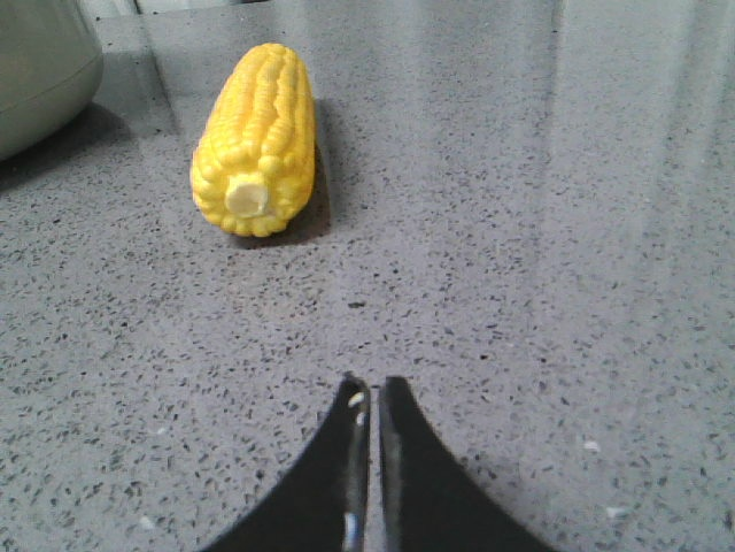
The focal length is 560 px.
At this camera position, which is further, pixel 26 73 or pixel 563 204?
pixel 26 73

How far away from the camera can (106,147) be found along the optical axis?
1.098 feet

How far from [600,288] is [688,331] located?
30 millimetres

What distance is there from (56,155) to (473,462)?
0.994 feet

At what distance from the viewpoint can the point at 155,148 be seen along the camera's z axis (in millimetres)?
327

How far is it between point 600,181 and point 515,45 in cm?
19.8

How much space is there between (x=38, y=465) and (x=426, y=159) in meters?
0.206

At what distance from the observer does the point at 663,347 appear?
173 mm

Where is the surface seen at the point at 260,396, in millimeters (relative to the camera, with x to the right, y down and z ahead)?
(-34, 41, 173)

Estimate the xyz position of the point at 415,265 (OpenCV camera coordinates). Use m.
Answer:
(0.017, 0.000, 0.218)

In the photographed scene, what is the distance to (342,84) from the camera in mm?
384

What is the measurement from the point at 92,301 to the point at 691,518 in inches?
8.16

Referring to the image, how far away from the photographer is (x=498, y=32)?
43.7 centimetres

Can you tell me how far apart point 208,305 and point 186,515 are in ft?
0.271

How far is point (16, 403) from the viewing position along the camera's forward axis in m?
0.181

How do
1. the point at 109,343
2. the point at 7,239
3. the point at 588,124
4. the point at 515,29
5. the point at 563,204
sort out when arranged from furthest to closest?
the point at 515,29 > the point at 588,124 > the point at 7,239 > the point at 563,204 > the point at 109,343

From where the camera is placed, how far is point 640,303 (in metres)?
0.190

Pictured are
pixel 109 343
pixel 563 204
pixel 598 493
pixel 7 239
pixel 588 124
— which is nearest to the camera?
pixel 598 493

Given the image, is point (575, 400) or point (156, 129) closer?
point (575, 400)

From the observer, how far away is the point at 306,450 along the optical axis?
0.081 meters

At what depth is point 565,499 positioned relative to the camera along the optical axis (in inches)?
5.46

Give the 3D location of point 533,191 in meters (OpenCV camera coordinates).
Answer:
(0.072, -0.032, 0.252)

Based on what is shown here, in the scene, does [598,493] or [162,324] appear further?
[162,324]
